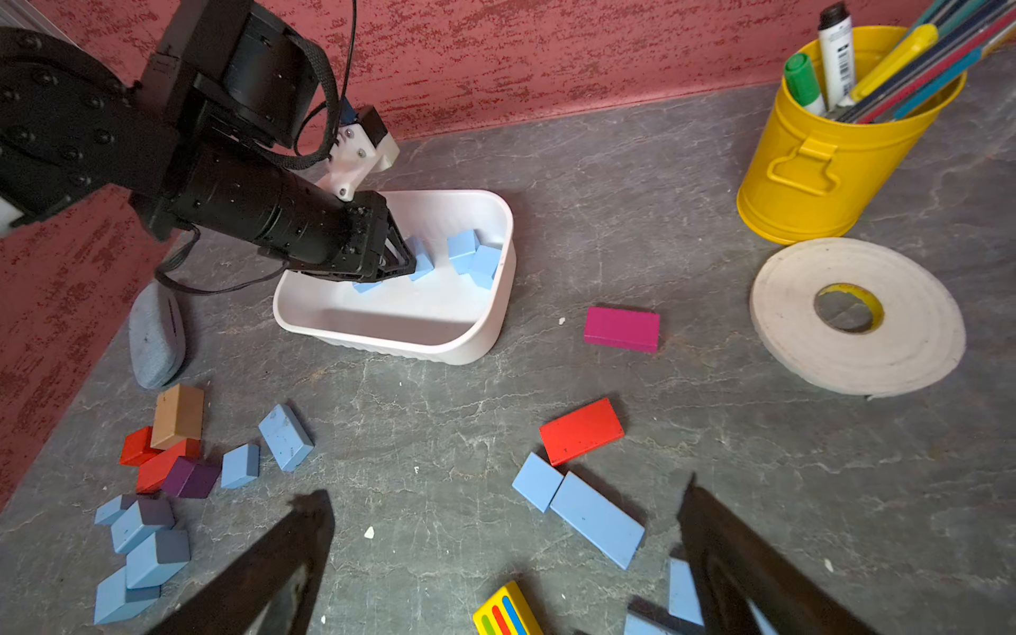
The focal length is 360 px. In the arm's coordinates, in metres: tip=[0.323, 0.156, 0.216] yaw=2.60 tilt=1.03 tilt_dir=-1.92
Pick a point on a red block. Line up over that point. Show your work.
Red block: at (580, 432)
Going straight down, the gripper lands at: (582, 532)
Gap right in the picture: about 0.005 m
Gap up in the picture: about 0.063 m
Picture right, in the arm's axes = (cos(yaw), sin(yaw)) = (cos(2.60), sin(2.60)) = (-0.857, 0.516)
Picture up, in the arm's axes = (-sin(yaw), cos(yaw)) = (-0.516, -0.857)
Move = gap right * picture right + gap up * picture up = 0.005 * (-0.857, 0.516) + 0.063 * (-0.516, -0.857) = (-0.037, -0.051) m
Target = tip + move = (0.323, 0.156) + (-0.037, -0.051) = (0.286, 0.105) m
Length of the move = sqrt((-0.037)^2 + (-0.051)^2) = 0.063 m
Already lined up (within 0.02 m)? 0.063 >= 0.02, so no
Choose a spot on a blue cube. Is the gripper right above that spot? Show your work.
Blue cube: at (422, 257)
Going straight down, the gripper lands at: (582, 532)
Gap right in the picture: about -0.146 m
Gap up in the picture: about 0.242 m
Picture right, in the arm's axes = (cos(yaw), sin(yaw)) = (cos(2.60), sin(2.60)) = (-0.857, 0.516)
Picture up, in the arm's axes = (-sin(yaw), cos(yaw)) = (-0.516, -0.857)
Move = gap right * picture right + gap up * picture up = -0.146 * (-0.857, 0.516) + 0.242 * (-0.516, -0.857) = (0.000, -0.283) m
Target = tip + move = (0.323, 0.156) + (0.000, -0.283) = (0.323, -0.127) m
Length of the move = sqrt(0.000^2 + (-0.283)^2) = 0.283 m
Lined up (within 0.02 m)? 0.283 >= 0.02, so no
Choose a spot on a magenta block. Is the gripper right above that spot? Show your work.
Magenta block: at (620, 329)
Going straight down, the gripper lands at: (582, 532)
Gap right in the picture: about 0.047 m
Gap up in the picture: about 0.141 m
Picture right, in the arm's axes = (cos(yaw), sin(yaw)) = (cos(2.60), sin(2.60)) = (-0.857, 0.516)
Picture up, in the arm's axes = (-sin(yaw), cos(yaw)) = (-0.516, -0.857)
Move = gap right * picture right + gap up * picture up = 0.047 * (-0.857, 0.516) + 0.141 * (-0.516, -0.857) = (-0.113, -0.097) m
Target = tip + move = (0.323, 0.156) + (-0.113, -0.097) = (0.210, 0.059) m
Length of the move = sqrt((-0.113)^2 + (-0.097)^2) = 0.149 m
Lined up (within 0.02 m)? 0.149 >= 0.02, so no
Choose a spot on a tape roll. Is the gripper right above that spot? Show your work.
Tape roll: at (858, 313)
Going straight down, the gripper lands at: (582, 532)
Gap right in the picture: about 0.223 m
Gap up in the picture: about 0.138 m
Picture right, in the arm's axes = (cos(yaw), sin(yaw)) = (cos(2.60), sin(2.60)) = (-0.857, 0.516)
Picture up, in the arm's axes = (-sin(yaw), cos(yaw)) = (-0.516, -0.857)
Move = gap right * picture right + gap up * picture up = 0.223 * (-0.857, 0.516) + 0.138 * (-0.516, -0.857) = (-0.262, -0.003) m
Target = tip + move = (0.323, 0.156) + (-0.262, -0.003) = (0.061, 0.153) m
Length of the move = sqrt((-0.262)^2 + (-0.003)^2) = 0.262 m
Lined up (within 0.02 m)? 0.262 >= 0.02, so no
